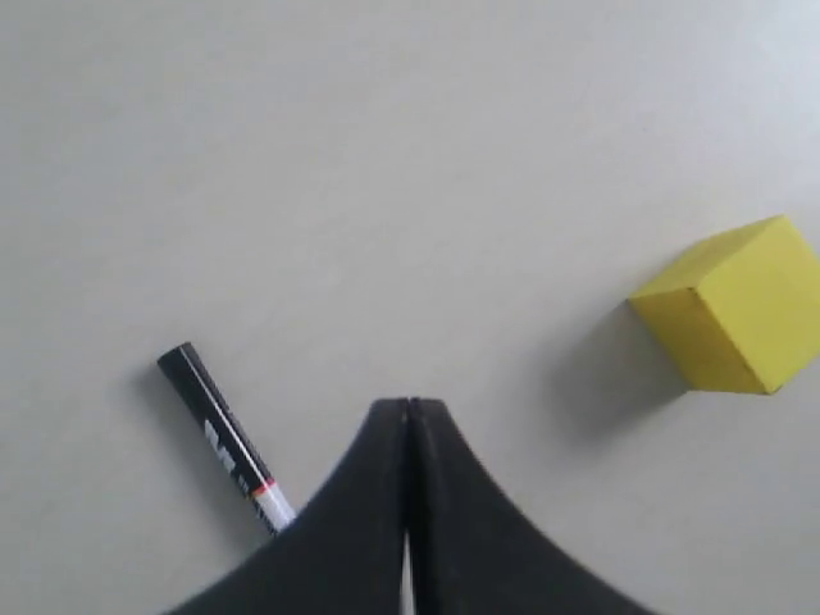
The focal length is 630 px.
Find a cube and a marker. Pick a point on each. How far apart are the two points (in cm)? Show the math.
Cube: at (737, 309), depth ≈ 28.1 cm
Marker: at (224, 442), depth ≈ 28.5 cm
Difference across the image ≈ 23.6 cm
Depth difference = 28.5 − 28.1 = 0.4 cm
Straight-line distance = √(difference across the image² + depth difference²) = √(23.6² + 0.4²) = 23.6 cm
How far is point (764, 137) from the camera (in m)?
0.362
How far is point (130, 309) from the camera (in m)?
0.297
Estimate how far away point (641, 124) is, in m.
0.351
